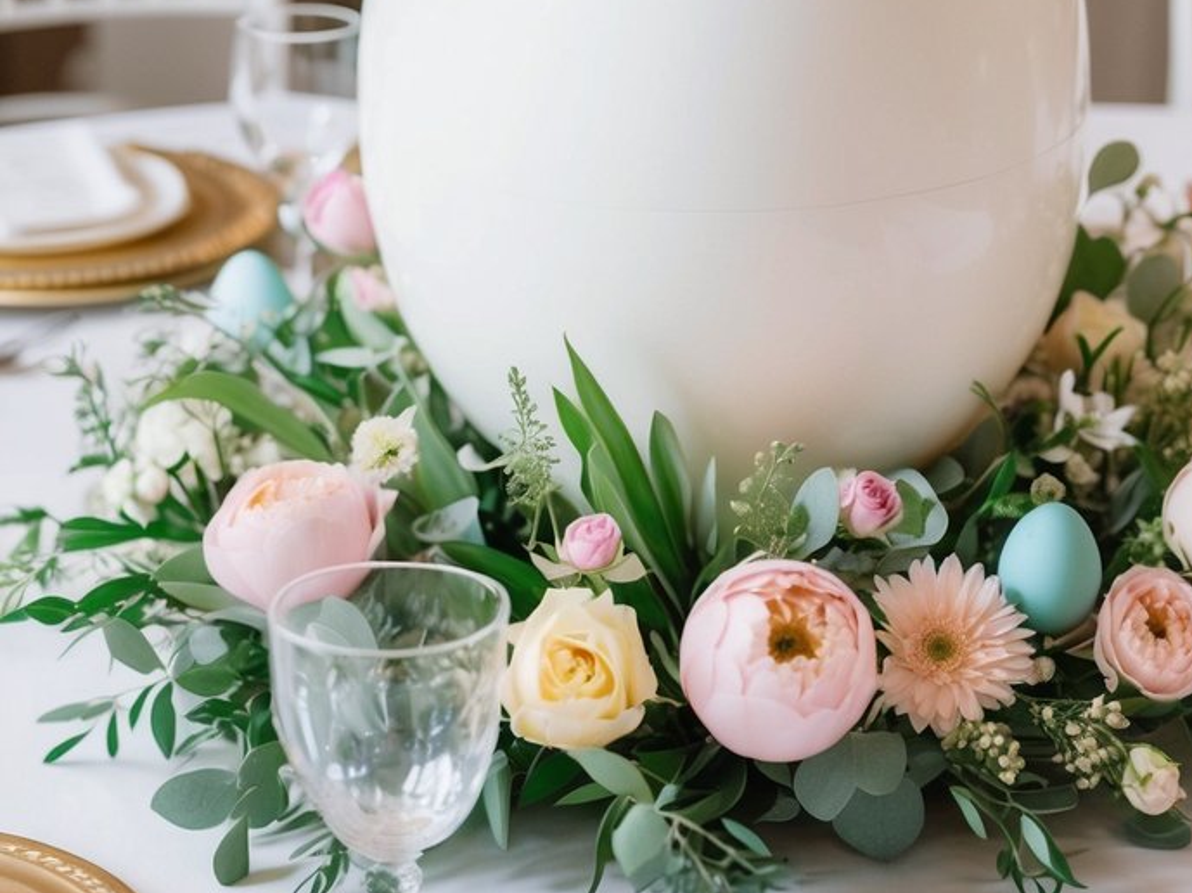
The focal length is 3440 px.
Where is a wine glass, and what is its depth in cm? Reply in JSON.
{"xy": [391, 760], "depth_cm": 118.9}
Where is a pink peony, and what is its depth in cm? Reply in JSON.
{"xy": [779, 658], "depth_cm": 125.1}
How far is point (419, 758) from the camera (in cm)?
119.2
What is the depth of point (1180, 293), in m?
1.581
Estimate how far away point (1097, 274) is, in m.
1.608
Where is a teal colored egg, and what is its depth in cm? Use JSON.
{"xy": [1051, 568], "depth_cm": 133.5}
